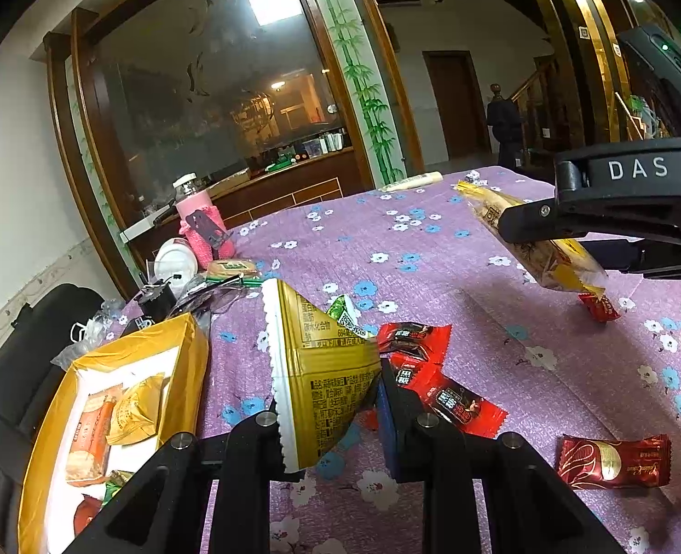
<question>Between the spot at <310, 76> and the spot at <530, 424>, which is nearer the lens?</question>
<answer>spot at <530, 424></answer>
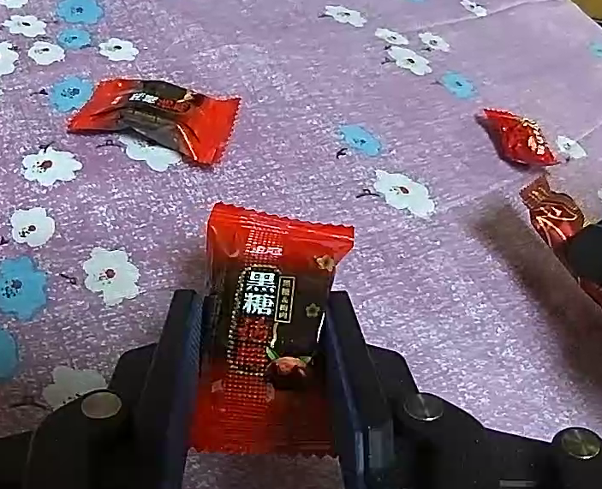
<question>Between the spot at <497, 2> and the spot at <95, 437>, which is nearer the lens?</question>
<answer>spot at <95, 437></answer>
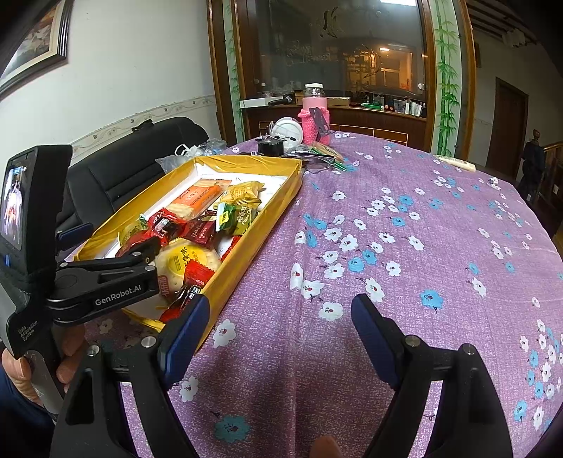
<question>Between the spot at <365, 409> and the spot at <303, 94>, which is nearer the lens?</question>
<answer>spot at <365, 409></answer>
